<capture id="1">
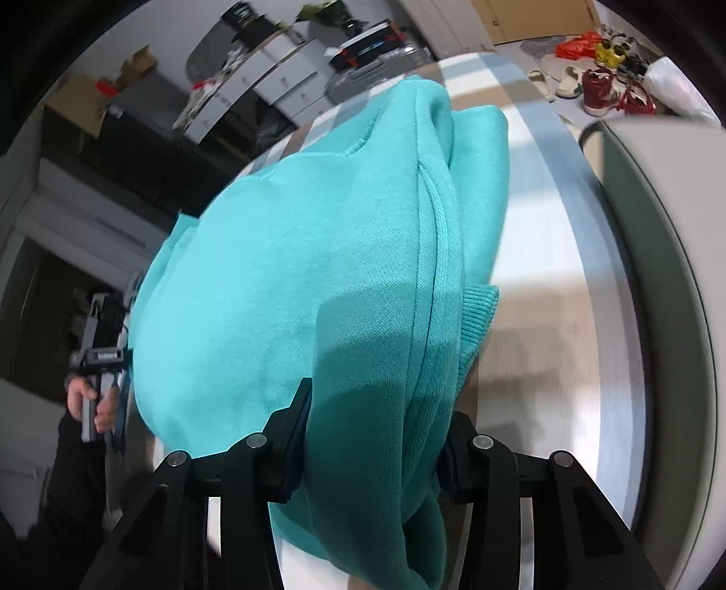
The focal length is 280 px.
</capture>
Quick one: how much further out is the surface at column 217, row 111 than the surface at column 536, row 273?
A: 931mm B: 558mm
A
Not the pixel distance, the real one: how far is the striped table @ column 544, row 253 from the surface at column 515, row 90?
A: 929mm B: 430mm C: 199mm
C
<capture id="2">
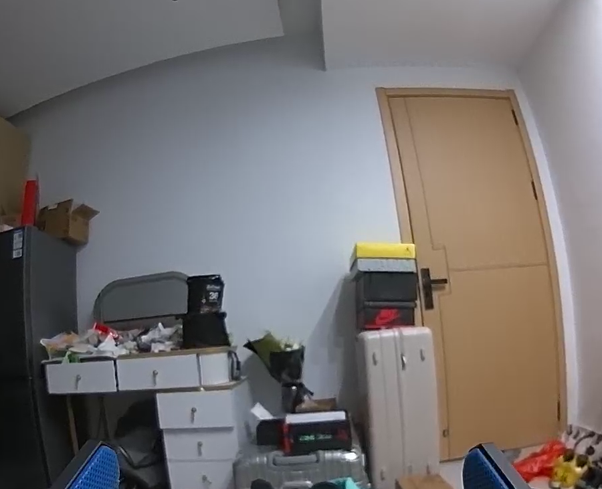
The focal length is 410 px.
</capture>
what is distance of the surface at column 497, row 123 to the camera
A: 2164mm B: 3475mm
A
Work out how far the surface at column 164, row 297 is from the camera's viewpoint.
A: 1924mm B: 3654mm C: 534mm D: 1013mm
A
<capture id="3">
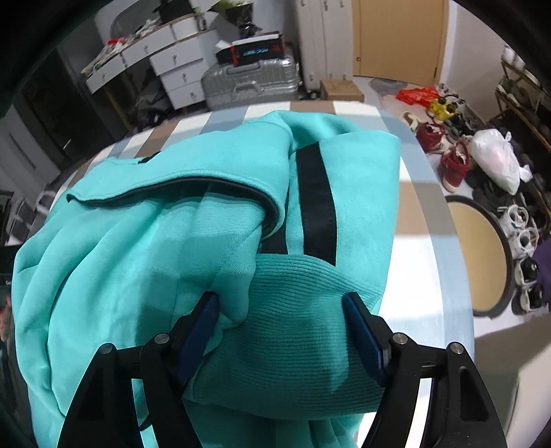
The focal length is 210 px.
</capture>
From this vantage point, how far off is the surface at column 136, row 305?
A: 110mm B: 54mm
A
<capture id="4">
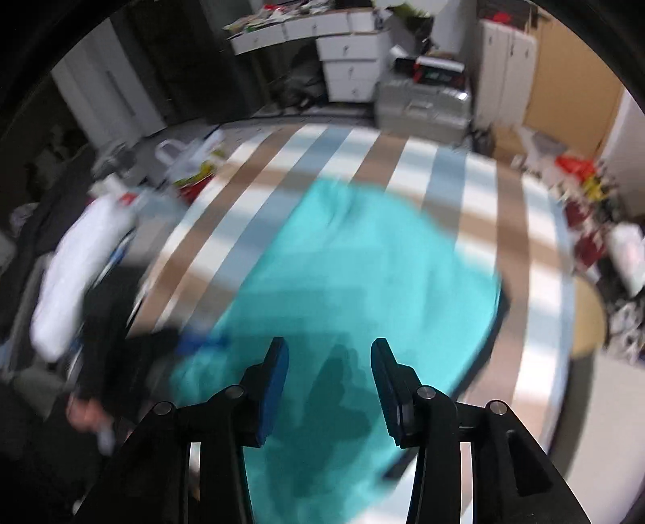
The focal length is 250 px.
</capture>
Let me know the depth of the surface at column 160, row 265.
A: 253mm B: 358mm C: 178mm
B
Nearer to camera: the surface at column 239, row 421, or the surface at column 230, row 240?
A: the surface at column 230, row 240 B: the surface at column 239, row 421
B
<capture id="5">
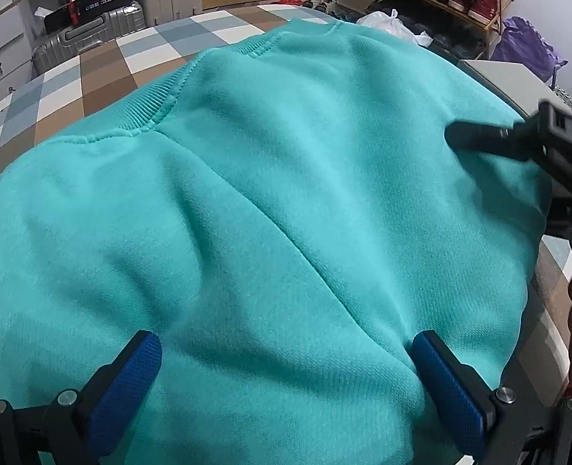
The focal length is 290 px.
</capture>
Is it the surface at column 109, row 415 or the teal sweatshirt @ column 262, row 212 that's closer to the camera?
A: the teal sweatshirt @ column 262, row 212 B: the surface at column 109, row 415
B
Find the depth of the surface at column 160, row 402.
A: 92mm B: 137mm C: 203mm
A
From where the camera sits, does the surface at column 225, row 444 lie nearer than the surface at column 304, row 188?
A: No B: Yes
B
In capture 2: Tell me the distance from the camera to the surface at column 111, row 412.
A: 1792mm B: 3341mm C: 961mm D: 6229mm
A
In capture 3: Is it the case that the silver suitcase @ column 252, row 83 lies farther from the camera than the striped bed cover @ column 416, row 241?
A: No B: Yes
B
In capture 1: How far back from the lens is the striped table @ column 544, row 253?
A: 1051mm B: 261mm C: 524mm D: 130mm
D
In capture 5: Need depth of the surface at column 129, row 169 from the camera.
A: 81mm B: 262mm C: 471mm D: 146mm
D
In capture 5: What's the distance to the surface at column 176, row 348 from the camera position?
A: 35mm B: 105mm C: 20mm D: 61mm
B
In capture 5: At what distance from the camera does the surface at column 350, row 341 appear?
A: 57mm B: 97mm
B
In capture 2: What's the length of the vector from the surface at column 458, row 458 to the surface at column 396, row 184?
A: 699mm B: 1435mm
B
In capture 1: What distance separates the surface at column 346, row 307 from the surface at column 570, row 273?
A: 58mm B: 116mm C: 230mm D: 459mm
B
